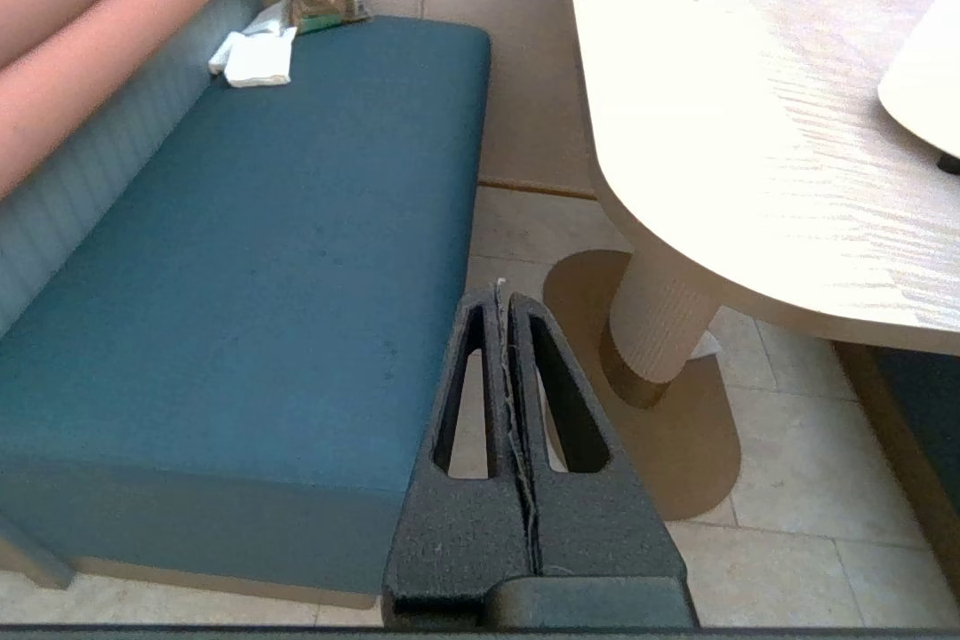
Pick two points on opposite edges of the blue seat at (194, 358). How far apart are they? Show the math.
Physical size ≈ 83.0 cm
Endpoints: (139, 564), (267, 88)
Size in the image = √((267 - 139)² + (564 - 88)²) = 493 px
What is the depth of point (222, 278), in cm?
75.0
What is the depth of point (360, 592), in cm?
82.8
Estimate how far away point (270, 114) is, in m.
1.04
